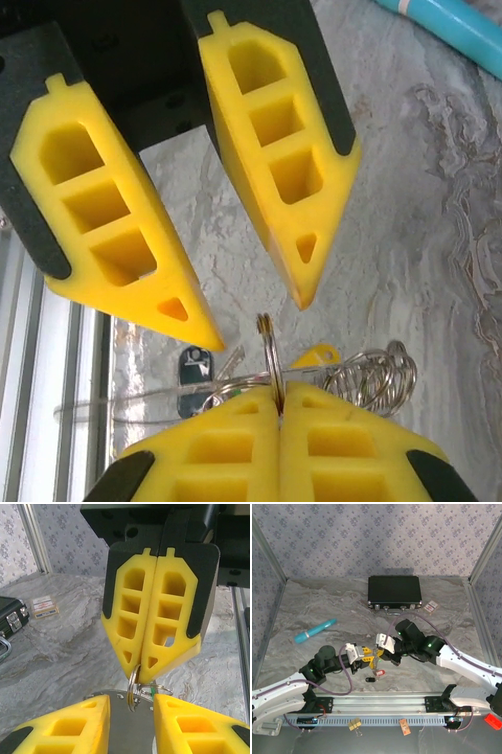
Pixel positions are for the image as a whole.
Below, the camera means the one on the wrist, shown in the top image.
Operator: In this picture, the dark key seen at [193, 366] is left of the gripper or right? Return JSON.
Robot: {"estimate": "left"}
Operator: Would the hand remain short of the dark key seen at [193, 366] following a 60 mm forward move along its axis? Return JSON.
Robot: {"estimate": true}
